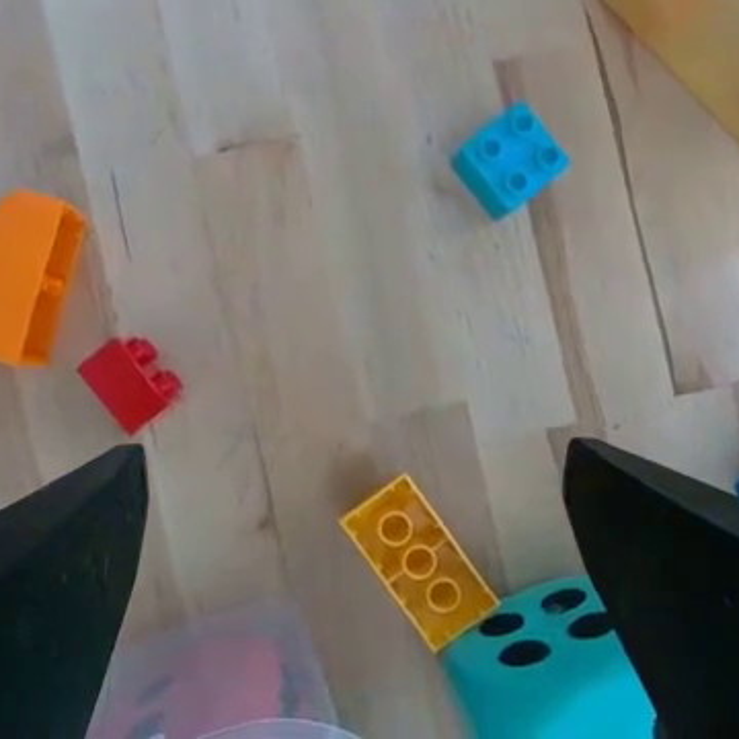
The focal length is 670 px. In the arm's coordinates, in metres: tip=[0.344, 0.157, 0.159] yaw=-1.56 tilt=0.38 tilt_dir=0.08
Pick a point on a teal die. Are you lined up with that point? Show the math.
Teal die: at (555, 657)
Going straight down, the gripper lands at: (345, 419)
Gap right in the image ≈ 0.069 m
Gap up in the image ≈ -0.075 m
Image right, in the arm's axes = (cos(yaw), sin(yaw)) = (cos(-1.56), sin(-1.56)) = (0.011, -1.000)
Image up, in the arm's axes = (-sin(yaw), cos(yaw)) = (1.000, 0.011)
Move = gap right · image right + gap up · image up = 0.069 · (0.011, -1.000) + (-0.075) · (1.000, 0.011) = (-0.074, -0.070) m
Goal = tip + move = (0.344, 0.157) + (-0.074, -0.070) = (0.270, 0.087) m
Length of the move = √((-0.074)² + (-0.070)²) = 0.102 m
Lined up (within 0.02 m)? 0.102 ≥ 0.02, so no
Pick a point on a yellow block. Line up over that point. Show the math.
Yellow block: at (419, 553)
Going straight down, the gripper lands at: (345, 419)
Gap right in the image ≈ 0.029 m
Gap up in the image ≈ -0.051 m
Image right, in the arm's axes = (cos(yaw), sin(yaw)) = (cos(-1.56), sin(-1.56)) = (0.011, -1.000)
Image up, in the arm's axes = (-sin(yaw), cos(yaw)) = (1.000, 0.011)
Move = gap right · image right + gap up · image up = 0.029 · (0.011, -1.000) + (-0.051) · (1.000, 0.011) = (-0.051, -0.030) m
Goal = tip + move = (0.344, 0.157) + (-0.051, -0.030) = (0.293, 0.127) m
Length of the move = √((-0.051)² + (-0.030)²) = 0.059 m
Lined up before moving (within 0.02 m)? 0.059 ≥ 0.02, so no
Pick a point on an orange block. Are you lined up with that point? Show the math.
Orange block: at (7, 278)
Going straight down, the gripper lands at: (345, 419)
Gap right in the image ≈ -0.124 m
Gap up in the image ≈ 0.053 m
Image right, in the arm's axes = (cos(yaw), sin(yaw)) = (cos(-1.56), sin(-1.56)) = (0.011, -1.000)
Image up, in the arm's axes = (-sin(yaw), cos(yaw)) = (1.000, 0.011)
Move = gap right · image right + gap up · image up = -0.124 · (0.011, -1.000) + 0.053 · (1.000, 0.011) = (0.052, 0.125) m
Goal = tip + move = (0.344, 0.157) + (0.052, 0.125) = (0.396, 0.282) m
Length of the move = √(0.052² + 0.125²) = 0.135 m
Lined up (within 0.02 m)? 0.135 ≥ 0.02, so no
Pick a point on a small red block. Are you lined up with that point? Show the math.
Small red block: at (128, 384)
Going straight down, the gripper lands at: (345, 419)
Gap right in the image ≈ -0.080 m
Gap up in the image ≈ 0.015 m
Image right, in the arm's axes = (cos(yaw), sin(yaw)) = (cos(-1.56), sin(-1.56)) = (0.011, -1.000)
Image up, in the arm's axes = (-sin(yaw), cos(yaw)) = (1.000, 0.011)
Move = gap right · image right + gap up · image up = -0.080 · (0.011, -1.000) + 0.015 · (1.000, 0.011) = (0.014, 0.080) m
Goal = tip + move = (0.344, 0.157) + (0.014, 0.080) = (0.358, 0.237) m
Length of the move = √(0.014² + 0.080²) = 0.081 m
Lined up (within 0.02 m)? 0.081 ≥ 0.02, so no
